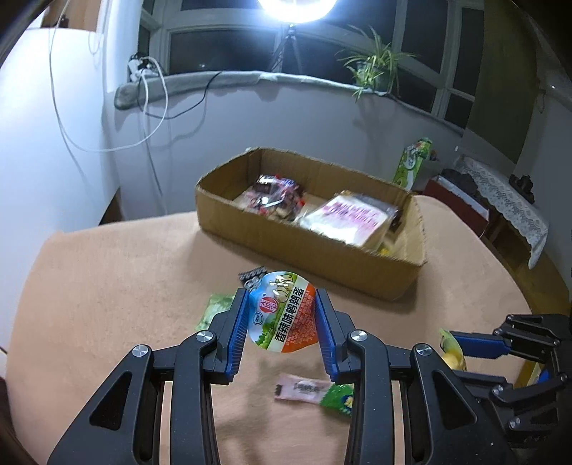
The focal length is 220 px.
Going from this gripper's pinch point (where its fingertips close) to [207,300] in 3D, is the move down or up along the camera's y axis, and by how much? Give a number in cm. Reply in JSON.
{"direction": "down", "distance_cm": 2.6}

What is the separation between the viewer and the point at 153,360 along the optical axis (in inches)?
2.43

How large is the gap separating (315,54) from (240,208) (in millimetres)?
794

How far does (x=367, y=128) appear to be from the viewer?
2.284 ft

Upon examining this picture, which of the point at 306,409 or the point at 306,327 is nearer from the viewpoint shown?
the point at 306,327

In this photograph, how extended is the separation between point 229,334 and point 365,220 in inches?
8.29

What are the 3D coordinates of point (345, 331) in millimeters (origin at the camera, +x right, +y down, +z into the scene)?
(26, 38, 81)

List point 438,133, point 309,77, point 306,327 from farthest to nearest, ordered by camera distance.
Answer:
point 438,133, point 309,77, point 306,327

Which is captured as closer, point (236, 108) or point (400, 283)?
point (400, 283)

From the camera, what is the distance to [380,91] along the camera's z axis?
23.64 inches

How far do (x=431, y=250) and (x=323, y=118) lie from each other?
21.38 inches

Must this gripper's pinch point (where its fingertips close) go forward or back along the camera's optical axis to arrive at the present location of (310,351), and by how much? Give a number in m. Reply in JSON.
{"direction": "forward", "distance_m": 0.039}

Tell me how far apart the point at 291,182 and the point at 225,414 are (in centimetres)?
30.6

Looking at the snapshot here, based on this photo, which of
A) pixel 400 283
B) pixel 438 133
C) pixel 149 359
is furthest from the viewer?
pixel 438 133

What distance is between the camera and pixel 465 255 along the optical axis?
28.8 centimetres

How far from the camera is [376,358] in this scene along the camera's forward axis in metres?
0.062

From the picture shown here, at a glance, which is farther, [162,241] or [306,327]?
[162,241]

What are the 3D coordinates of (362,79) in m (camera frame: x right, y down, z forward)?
(0.242, -0.475, 0.502)

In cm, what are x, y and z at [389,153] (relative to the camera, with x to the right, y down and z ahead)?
(45.3, -35.0, 79.6)

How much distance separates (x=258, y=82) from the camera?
1.667 feet

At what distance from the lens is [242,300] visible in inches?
4.08

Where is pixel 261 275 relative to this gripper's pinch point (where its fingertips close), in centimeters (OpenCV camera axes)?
(-2.0, 0.3, 8.5)

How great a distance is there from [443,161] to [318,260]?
1163 mm

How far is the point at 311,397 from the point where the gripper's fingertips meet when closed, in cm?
9.0

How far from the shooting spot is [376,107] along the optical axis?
640mm

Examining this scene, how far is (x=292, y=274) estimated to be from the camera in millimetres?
113

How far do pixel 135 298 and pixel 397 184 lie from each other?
1.019m
